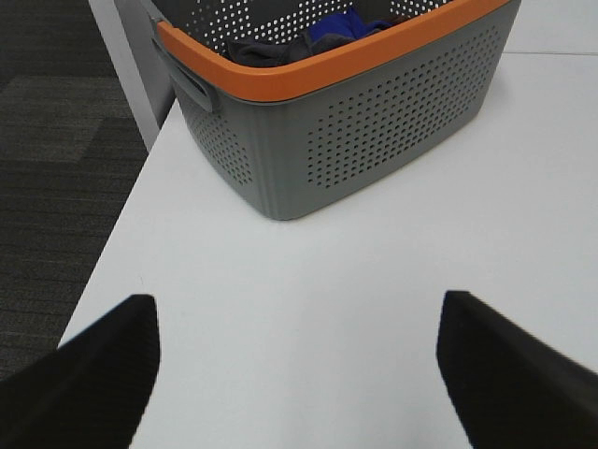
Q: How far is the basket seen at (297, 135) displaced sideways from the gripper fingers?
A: right: 0.4cm
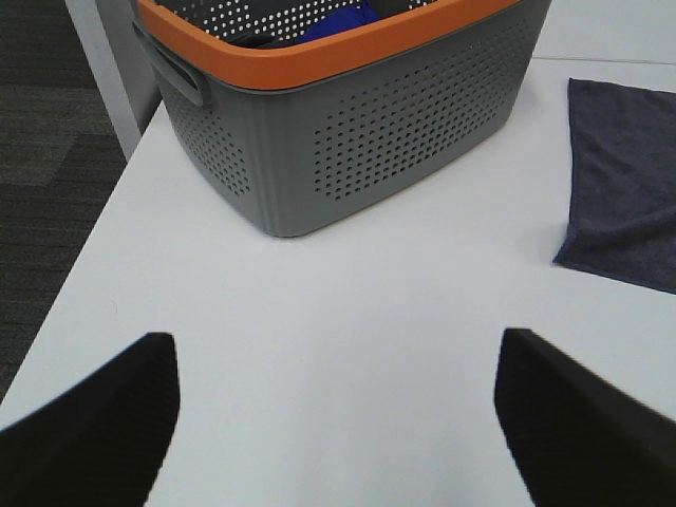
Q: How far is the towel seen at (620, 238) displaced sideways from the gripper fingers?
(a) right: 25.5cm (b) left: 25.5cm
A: (a)
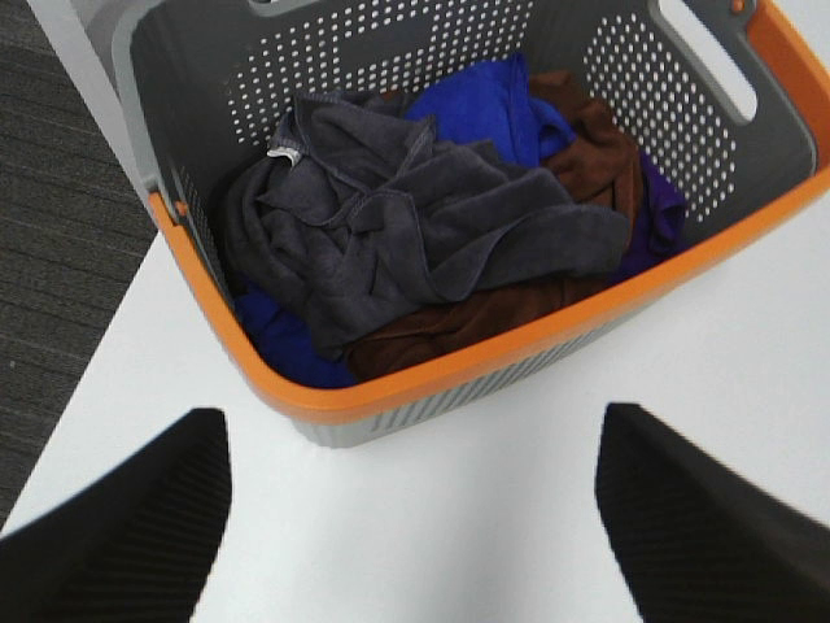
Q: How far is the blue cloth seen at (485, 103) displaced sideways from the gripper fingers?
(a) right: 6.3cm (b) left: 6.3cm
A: (a)
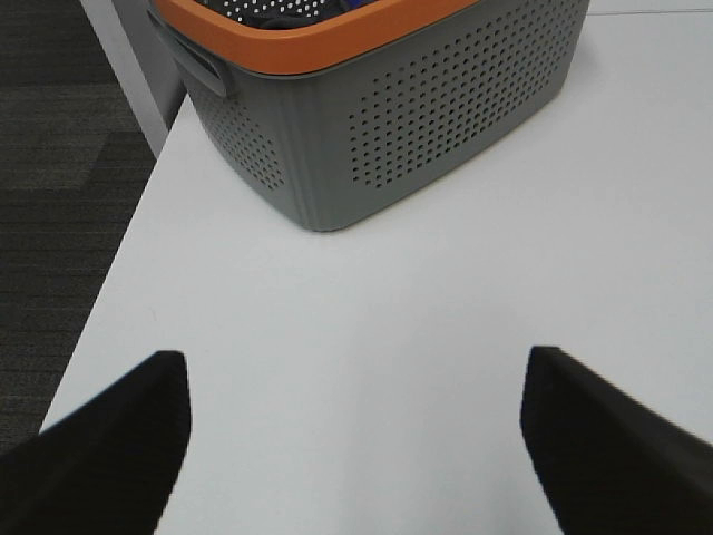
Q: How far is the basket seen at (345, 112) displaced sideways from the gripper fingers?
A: left: 0.2cm
